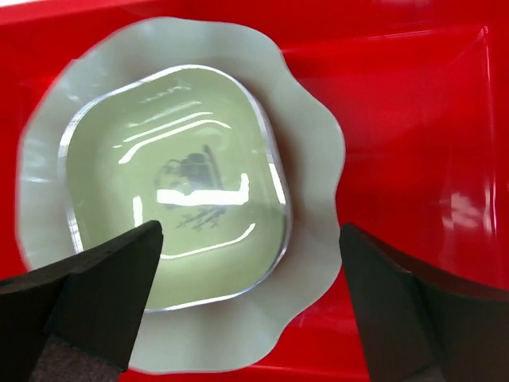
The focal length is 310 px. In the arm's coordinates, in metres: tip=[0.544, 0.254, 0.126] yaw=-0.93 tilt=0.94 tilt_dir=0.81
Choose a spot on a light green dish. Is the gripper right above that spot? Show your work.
Light green dish: at (173, 149)
Spot straight below the gripper: (269, 223)
Offset right in the image ~ -0.075 m
Offset up in the image ~ 0.052 m
Image right, in the arm's axes = (cos(yaw), sin(yaw)) = (cos(-0.93), sin(-0.93)) = (0.598, -0.802)
Image up, in the arm's axes = (-sin(yaw), cos(yaw)) = (0.802, 0.598)
Move = offset right * image right + offset up * image up = -0.075 * (0.598, -0.802) + 0.052 * (0.802, 0.598) = (-0.003, 0.091) m
New position = tip + move = (0.544, 0.254) + (-0.003, 0.091) = (0.541, 0.345) m
Length of the move = sqrt((-0.003)**2 + 0.091**2) = 0.091 m
Lined up (within 0.02 m)? 0.091 >= 0.02, so no
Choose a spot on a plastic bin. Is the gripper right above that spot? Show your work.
Plastic bin: at (409, 73)
Spot straight below the gripper: (269, 223)
Offset right in the image ~ 0.094 m
Offset up in the image ~ 0.108 m
Image right, in the arm's axes = (cos(yaw), sin(yaw)) = (cos(-0.93), sin(-0.93)) = (0.598, -0.802)
Image up, in the arm's axes = (-sin(yaw), cos(yaw)) = (0.802, 0.598)
Move = offset right * image right + offset up * image up = 0.094 * (0.598, -0.802) + 0.108 * (0.802, 0.598) = (0.143, -0.011) m
New position = tip + move = (0.544, 0.254) + (0.143, -0.011) = (0.687, 0.243) m
Length of the move = sqrt(0.143**2 + (-0.011)**2) = 0.143 m
Lined up (within 0.02 m)? 0.143 >= 0.02, so no
